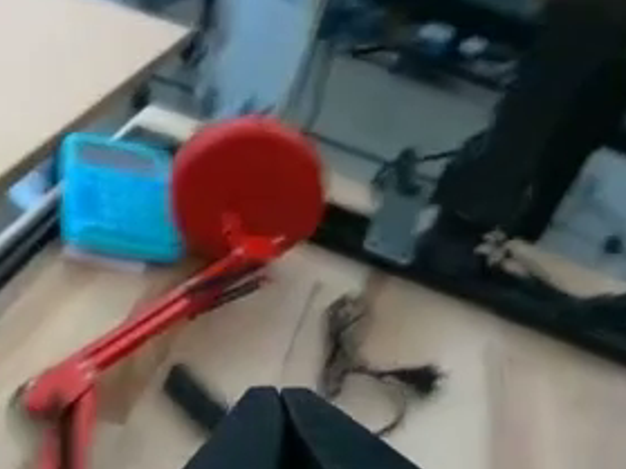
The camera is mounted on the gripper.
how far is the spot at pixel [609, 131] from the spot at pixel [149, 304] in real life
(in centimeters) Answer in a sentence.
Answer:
From the spot at pixel [149, 304] to the spot at pixel [609, 131] it is 70.6 cm.
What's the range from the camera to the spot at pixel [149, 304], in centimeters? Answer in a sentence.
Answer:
Relative to the camera, the spot at pixel [149, 304] sits at a depth of 62.5 cm.
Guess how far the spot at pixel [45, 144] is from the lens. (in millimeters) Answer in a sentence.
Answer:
The distance from the camera to the spot at pixel [45, 144] is 785 mm.
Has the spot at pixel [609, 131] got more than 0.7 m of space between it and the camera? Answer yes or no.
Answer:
yes
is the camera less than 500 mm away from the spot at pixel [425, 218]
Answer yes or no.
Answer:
no
